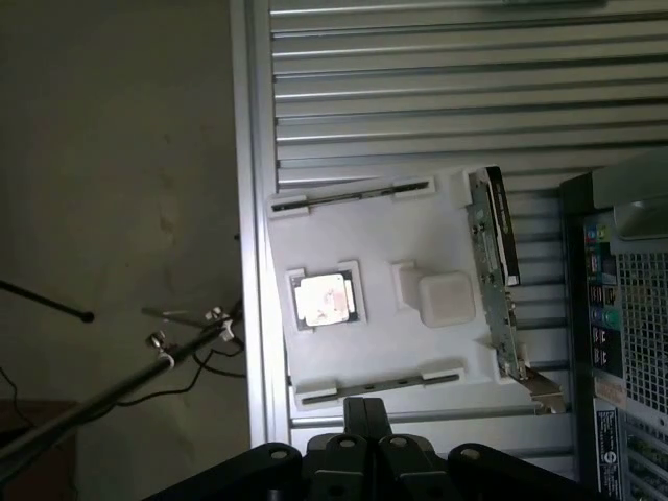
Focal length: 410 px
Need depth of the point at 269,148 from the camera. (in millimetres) 381
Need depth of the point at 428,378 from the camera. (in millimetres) 355
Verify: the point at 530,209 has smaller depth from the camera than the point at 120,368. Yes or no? Yes
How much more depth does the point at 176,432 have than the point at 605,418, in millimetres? 895
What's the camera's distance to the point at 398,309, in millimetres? 367
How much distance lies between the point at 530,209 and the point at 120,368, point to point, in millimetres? 1277
